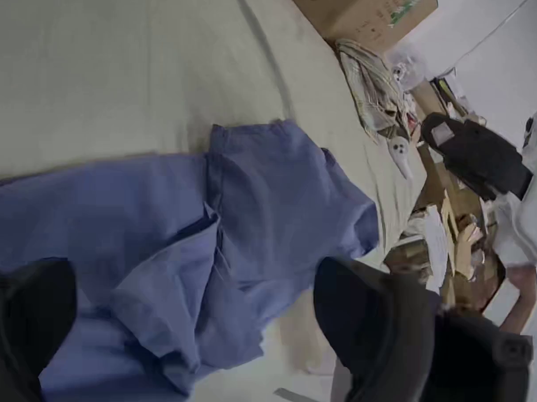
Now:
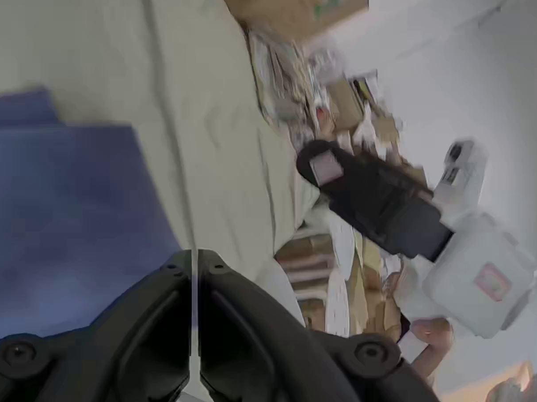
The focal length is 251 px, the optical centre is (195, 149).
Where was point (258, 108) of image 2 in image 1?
[360, 124]
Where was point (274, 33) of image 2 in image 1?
[361, 49]
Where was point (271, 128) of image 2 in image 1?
[373, 141]
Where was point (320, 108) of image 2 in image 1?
[409, 116]
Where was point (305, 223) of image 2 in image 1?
[405, 235]
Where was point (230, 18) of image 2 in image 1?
[320, 41]
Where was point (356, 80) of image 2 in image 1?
[436, 81]
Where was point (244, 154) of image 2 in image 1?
[358, 169]
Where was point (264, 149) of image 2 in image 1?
[371, 163]
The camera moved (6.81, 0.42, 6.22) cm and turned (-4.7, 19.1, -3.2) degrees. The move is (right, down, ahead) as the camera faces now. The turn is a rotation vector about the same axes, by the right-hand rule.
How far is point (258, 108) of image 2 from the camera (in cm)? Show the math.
In image 1: (360, 124)
Lens distortion: too large to triangulate
Estimated depth ≈ 55.1 cm
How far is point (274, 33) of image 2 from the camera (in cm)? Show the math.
In image 1: (361, 49)
Lens distortion: too large to triangulate
Estimated depth ≈ 69.9 cm
